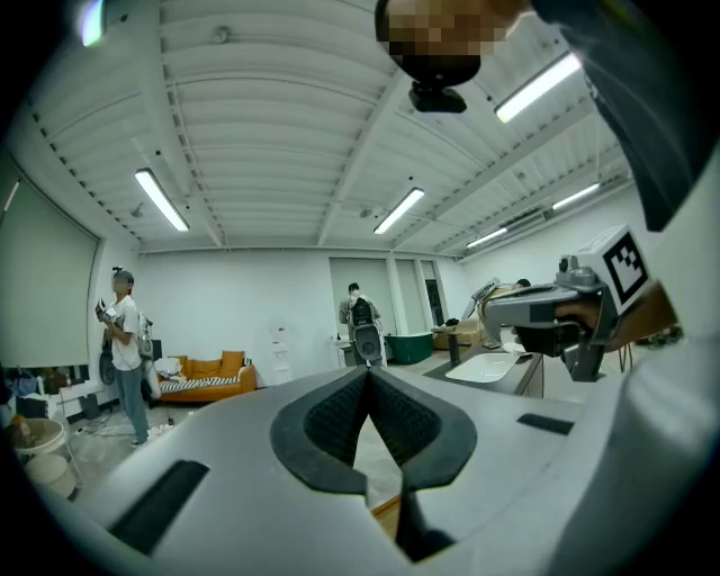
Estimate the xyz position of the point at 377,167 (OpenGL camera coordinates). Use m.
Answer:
(0.156, 1.472, -1.864)

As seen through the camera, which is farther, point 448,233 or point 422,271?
point 422,271

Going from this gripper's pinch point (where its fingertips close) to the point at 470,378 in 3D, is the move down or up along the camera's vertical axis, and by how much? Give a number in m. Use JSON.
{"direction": "down", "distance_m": 0.376}

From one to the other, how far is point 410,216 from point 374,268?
1.55 m

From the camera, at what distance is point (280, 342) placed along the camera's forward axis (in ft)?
8.51

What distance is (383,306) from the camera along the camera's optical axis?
13.164 ft

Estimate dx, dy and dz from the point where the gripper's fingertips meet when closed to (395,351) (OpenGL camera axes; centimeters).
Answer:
(62.9, -133.4, -326.8)

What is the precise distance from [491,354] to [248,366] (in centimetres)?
322.1

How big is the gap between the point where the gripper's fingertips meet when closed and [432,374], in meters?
0.90

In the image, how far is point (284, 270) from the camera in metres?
3.13

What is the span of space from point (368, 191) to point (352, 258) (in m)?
1.84

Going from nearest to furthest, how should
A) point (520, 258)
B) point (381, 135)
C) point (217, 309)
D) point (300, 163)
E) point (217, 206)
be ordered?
point (381, 135) → point (300, 163) → point (217, 206) → point (217, 309) → point (520, 258)

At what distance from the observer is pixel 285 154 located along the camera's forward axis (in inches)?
57.57

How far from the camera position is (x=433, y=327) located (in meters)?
4.21

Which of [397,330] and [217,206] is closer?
[217,206]

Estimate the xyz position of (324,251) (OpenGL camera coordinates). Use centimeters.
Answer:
(-87.7, 73.7, -360.4)

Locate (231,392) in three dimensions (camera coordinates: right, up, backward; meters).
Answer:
(-1.866, -1.497, -1.777)

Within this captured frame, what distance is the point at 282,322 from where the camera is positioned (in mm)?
2902

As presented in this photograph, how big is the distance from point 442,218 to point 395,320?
2554 millimetres

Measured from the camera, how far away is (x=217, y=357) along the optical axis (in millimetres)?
2258

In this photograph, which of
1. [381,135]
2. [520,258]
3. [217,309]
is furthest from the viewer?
[520,258]

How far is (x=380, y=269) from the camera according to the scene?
4245mm

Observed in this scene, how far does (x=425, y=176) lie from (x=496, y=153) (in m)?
1.06

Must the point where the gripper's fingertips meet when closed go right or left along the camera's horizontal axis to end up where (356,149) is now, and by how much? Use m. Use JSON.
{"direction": "left", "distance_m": 0.101}

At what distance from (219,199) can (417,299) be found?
4718 millimetres

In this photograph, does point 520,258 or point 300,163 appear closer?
point 300,163

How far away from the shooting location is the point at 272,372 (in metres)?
2.60
